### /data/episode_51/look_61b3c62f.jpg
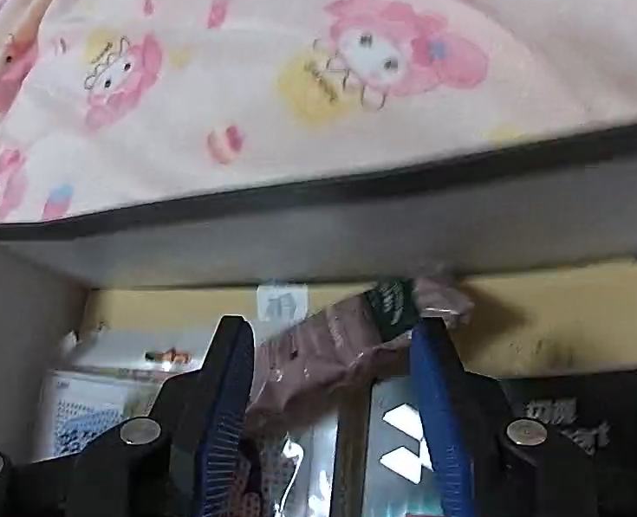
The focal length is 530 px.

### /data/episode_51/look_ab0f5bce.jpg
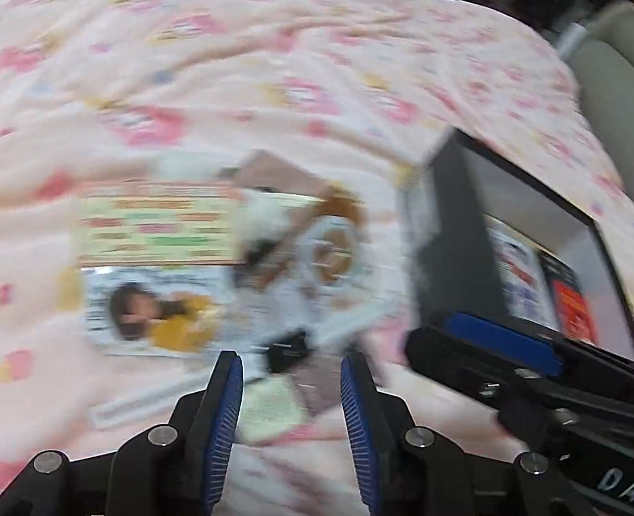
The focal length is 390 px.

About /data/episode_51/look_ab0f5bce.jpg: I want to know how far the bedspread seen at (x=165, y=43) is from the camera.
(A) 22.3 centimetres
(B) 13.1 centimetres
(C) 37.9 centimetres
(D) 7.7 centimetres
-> (C) 37.9 centimetres
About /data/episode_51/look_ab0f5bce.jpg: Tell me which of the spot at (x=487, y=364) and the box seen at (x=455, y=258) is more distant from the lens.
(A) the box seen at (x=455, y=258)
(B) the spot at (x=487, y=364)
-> (A) the box seen at (x=455, y=258)
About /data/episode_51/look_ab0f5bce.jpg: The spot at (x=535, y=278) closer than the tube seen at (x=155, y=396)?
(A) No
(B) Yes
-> (A) No
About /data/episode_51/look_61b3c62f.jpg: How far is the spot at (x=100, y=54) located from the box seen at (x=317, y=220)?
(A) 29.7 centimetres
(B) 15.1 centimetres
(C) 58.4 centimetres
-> (A) 29.7 centimetres
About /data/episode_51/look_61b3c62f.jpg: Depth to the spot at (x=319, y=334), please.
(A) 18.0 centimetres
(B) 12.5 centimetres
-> (A) 18.0 centimetres
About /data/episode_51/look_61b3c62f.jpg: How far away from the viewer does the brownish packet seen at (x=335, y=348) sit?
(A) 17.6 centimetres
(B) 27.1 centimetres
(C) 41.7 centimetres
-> (A) 17.6 centimetres
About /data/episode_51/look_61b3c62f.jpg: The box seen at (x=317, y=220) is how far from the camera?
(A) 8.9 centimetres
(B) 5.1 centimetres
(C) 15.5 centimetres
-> (C) 15.5 centimetres
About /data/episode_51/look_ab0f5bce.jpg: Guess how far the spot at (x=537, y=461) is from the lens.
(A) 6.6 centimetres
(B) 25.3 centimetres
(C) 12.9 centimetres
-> (A) 6.6 centimetres
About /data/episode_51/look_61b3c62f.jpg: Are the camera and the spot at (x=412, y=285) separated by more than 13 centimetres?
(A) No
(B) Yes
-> (B) Yes
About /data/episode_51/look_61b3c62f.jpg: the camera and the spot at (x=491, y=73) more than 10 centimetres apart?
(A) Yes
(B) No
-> (A) Yes
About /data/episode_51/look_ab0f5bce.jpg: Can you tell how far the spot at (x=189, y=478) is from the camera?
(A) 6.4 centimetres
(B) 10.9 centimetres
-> (A) 6.4 centimetres
